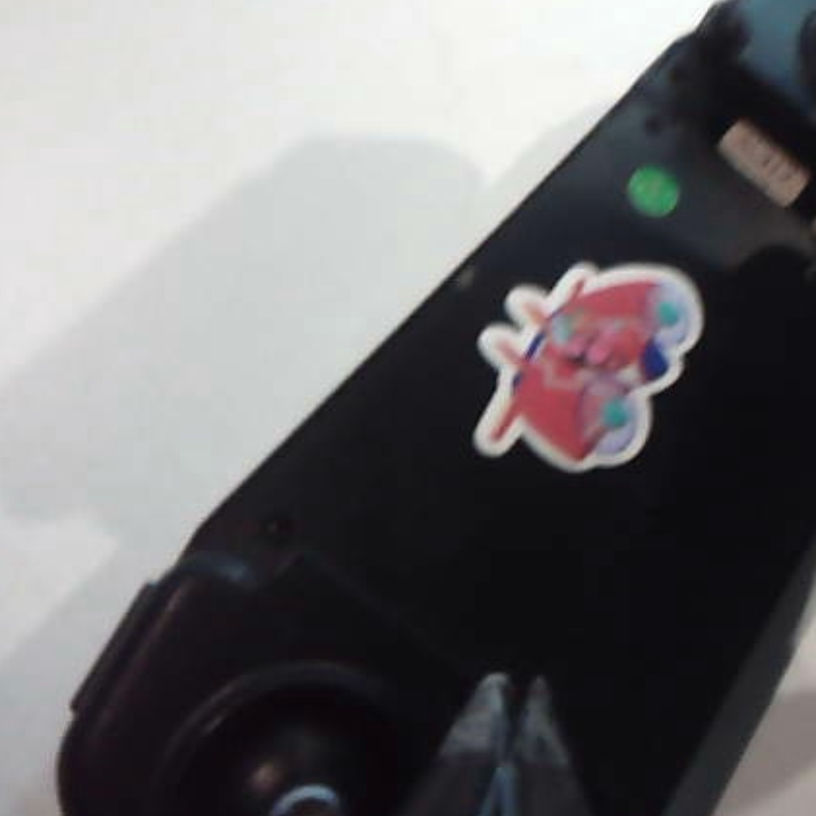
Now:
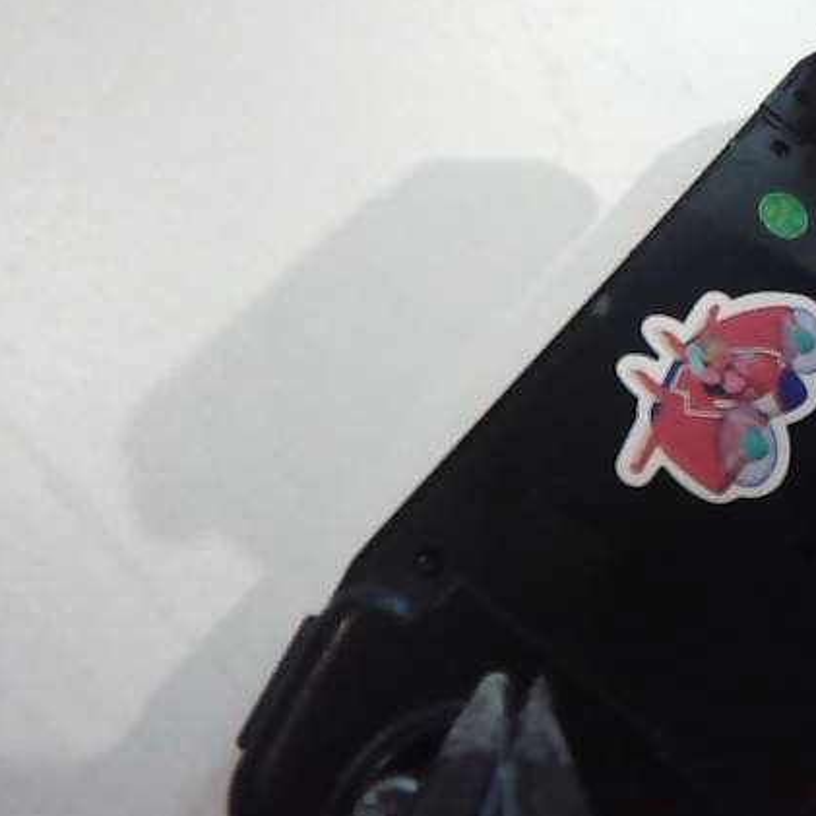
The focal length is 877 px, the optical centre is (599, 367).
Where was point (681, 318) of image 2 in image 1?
[546, 291]
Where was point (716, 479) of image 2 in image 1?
[575, 448]
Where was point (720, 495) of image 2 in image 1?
[578, 464]
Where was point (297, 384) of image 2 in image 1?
[161, 359]
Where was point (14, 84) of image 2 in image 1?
out of view
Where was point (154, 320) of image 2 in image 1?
[11, 296]
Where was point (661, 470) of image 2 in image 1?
[520, 439]
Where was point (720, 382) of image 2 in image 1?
[582, 354]
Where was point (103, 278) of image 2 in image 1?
out of view
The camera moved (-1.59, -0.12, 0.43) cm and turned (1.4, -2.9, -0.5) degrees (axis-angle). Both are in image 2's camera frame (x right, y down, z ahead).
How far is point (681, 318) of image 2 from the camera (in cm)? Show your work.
Match in image 1: (546, 291)
Lens distortion: small
Without the rotation = (546, 291) rotated by (-1.4, 2.9, 0.5) degrees = (591, 312)
Parallax in x = 591 - 681 = -90 px
Pixels from centre = 591 - 599 = -8 px
Depth = (focal length * move right - pixels from centre * move ahead) / parallax = (877 * (-1.59) - (-8) * 0.43) / (-90) = (-1394.43 - (-3.44)) / (-90) = -1390.99 / (-90) = 15.5 cm
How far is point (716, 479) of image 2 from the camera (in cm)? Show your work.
Match in image 1: (575, 448)
Lens distortion: small
Without the rotation = (575, 448) rotated by (-1.4, 2.9, 0.5) degrees = (619, 470)
Parallax in x = 619 - 716 = -97 px
Pixels from centre = 619 - 599 = 20 px
Depth = (focal length * move right - pixels from centre * move ahead) / parallax = (877 * (-1.59) - 20 * 0.43) / (-97) = (-1394.43 - 8.6) / (-97) = -1403.03 / (-97) = 14.5 cm
